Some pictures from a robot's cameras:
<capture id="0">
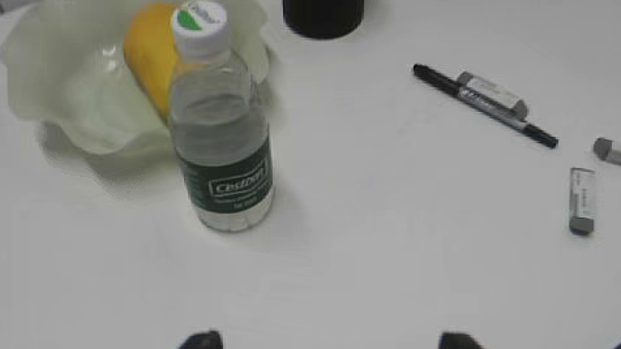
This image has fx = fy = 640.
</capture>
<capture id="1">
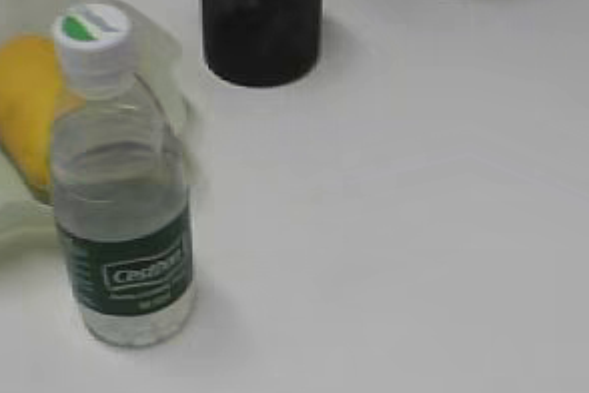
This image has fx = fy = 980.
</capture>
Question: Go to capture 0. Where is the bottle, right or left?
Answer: Left

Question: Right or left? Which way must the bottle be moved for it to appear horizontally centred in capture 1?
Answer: Right

